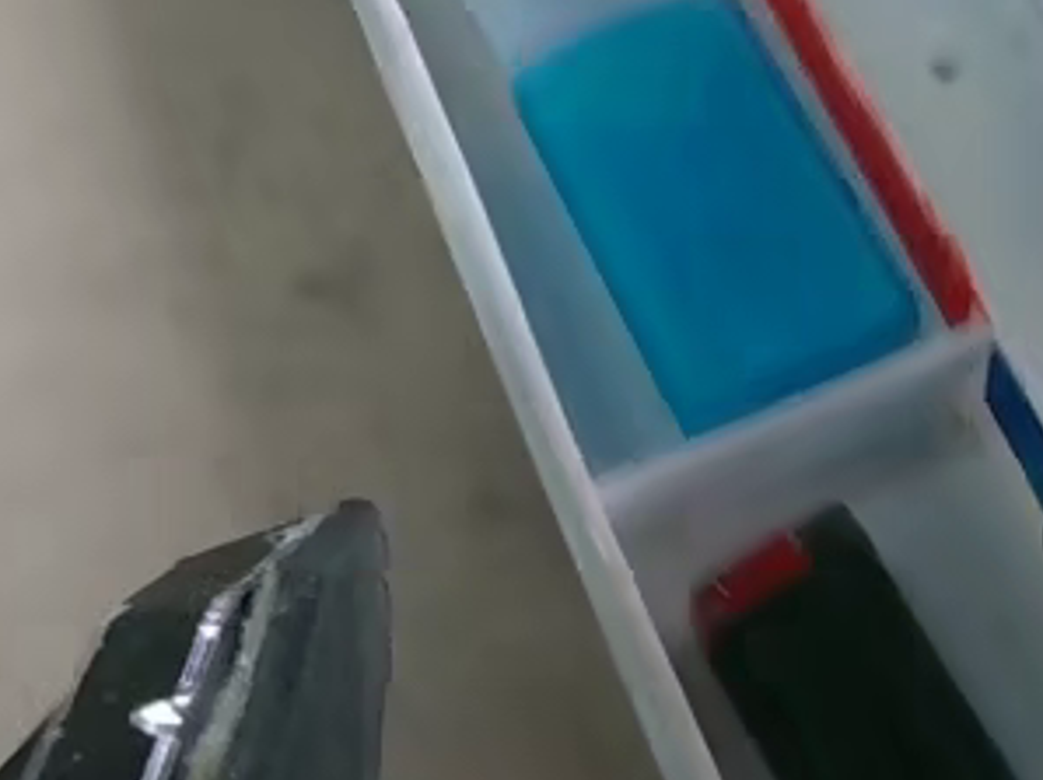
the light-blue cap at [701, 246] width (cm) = 2.4
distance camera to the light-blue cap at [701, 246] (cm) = 12.7
